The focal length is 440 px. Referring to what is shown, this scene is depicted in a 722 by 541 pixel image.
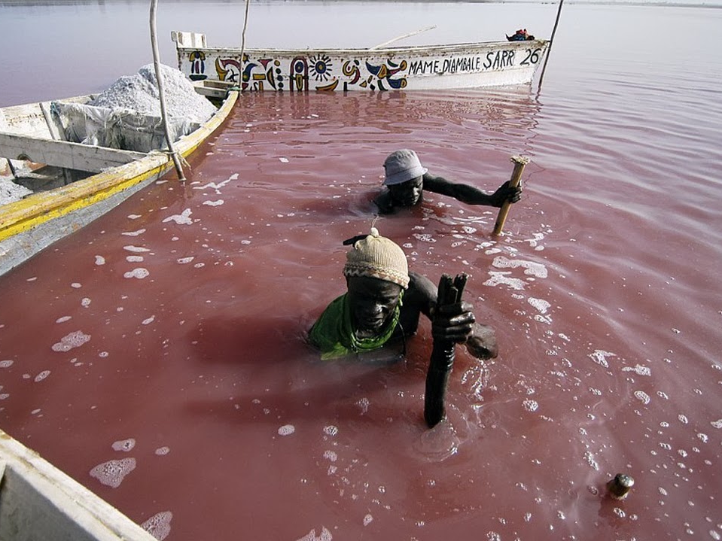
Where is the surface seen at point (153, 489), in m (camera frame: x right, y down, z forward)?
(-0.99, 1.04, 2.04)

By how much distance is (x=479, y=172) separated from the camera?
649 cm

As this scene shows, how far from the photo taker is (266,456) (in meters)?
2.26

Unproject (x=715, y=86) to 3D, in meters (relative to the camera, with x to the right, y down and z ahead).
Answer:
(10.13, -5.27, 13.31)

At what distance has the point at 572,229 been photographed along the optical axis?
4.84m

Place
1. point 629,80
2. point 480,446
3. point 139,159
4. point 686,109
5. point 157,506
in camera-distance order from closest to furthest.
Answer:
point 157,506 < point 480,446 < point 139,159 < point 686,109 < point 629,80

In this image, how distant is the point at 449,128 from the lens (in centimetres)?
884

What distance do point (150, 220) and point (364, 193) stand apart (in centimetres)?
252

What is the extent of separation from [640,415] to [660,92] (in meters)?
13.0

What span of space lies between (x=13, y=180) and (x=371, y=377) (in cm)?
571

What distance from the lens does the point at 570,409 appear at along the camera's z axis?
264 centimetres

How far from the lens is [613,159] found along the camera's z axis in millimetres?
7109

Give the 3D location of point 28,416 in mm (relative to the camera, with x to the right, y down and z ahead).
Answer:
(-1850, 813, 2348)

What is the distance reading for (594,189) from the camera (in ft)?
19.3

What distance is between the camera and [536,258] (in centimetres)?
425

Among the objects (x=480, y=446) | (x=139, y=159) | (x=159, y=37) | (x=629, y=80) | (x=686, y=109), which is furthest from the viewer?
(x=159, y=37)

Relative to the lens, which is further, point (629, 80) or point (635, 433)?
point (629, 80)

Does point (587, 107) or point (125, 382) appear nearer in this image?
point (125, 382)

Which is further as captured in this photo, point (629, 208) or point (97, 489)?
point (629, 208)

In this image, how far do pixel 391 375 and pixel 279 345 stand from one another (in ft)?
2.59

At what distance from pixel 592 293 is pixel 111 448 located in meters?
3.62

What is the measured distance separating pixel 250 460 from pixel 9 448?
3.61 ft

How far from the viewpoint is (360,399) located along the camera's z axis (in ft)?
8.62
